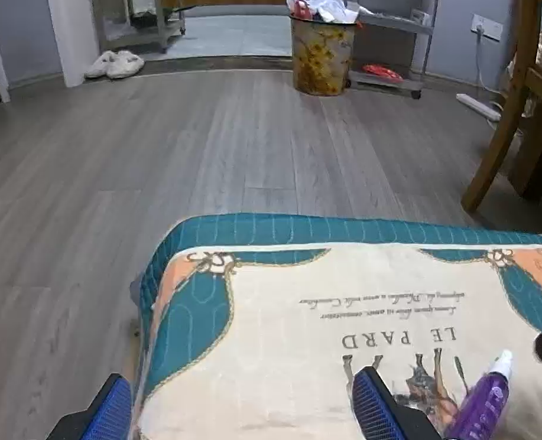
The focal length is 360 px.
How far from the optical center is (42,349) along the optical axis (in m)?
0.486

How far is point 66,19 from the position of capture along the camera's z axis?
4.277 feet

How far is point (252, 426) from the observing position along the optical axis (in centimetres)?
22.1

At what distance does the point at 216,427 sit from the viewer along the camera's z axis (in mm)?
219

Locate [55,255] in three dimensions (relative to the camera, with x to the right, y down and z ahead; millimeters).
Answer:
(-440, 58, 650)

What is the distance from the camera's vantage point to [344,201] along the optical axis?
808mm

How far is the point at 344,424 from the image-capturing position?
0.226 m

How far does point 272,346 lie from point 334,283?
0.289 ft

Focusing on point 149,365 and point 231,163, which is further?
point 231,163

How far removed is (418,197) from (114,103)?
1090 millimetres

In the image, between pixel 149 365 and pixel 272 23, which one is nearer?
pixel 149 365

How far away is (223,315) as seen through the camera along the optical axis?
29.3cm

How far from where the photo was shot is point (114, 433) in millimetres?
84

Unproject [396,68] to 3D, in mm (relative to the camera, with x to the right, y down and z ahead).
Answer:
(547, -676, 1430)

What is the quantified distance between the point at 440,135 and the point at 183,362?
1.173m

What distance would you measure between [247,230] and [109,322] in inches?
13.16

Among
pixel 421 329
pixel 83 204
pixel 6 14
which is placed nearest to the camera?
pixel 421 329
